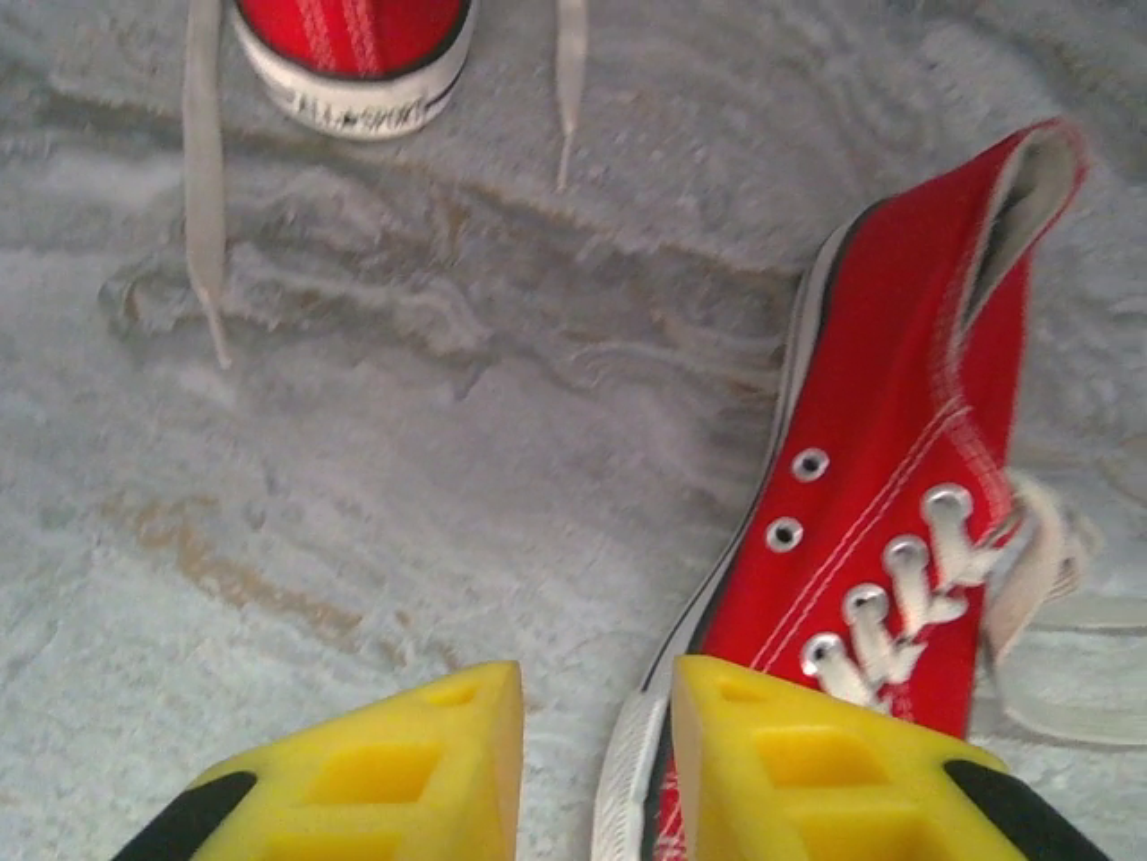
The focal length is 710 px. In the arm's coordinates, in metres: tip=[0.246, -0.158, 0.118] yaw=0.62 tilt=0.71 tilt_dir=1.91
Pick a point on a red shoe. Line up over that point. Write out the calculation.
Red shoe: at (364, 70)
Where the gripper would land: (503, 644)
Offset right in the image ≈ -0.045 m
Offset up in the image ≈ 0.147 m
Image right, in the arm's axes = (cos(yaw), sin(yaw)) = (cos(0.62), sin(0.62)) = (0.814, 0.581)
Image up, in the arm's axes = (-sin(yaw), cos(yaw)) = (-0.581, 0.814)
Move = offset right · image right + offset up · image up = -0.045 · (0.814, 0.581) + 0.147 · (-0.581, 0.814) = (-0.122, 0.094) m
Target = tip + move = (0.246, -0.158) + (-0.122, 0.094) = (0.124, -0.064) m
Length of the move = √((-0.122)² + 0.094²) = 0.154 m
Already lined up (within 0.02 m)? 0.154 ≥ 0.02, so no
